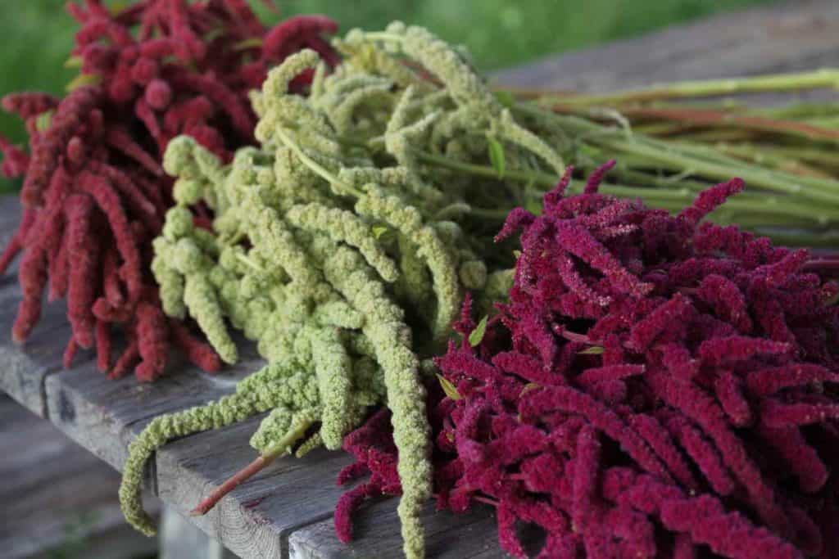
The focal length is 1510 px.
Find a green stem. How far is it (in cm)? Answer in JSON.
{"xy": [315, 165], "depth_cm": 152.2}
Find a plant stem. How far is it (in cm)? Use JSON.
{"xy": [252, 466], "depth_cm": 144.2}
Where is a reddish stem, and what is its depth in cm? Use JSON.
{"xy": [232, 484], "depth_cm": 143.7}
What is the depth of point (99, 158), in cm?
175.1
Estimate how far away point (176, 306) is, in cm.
167.0
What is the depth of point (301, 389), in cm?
149.5
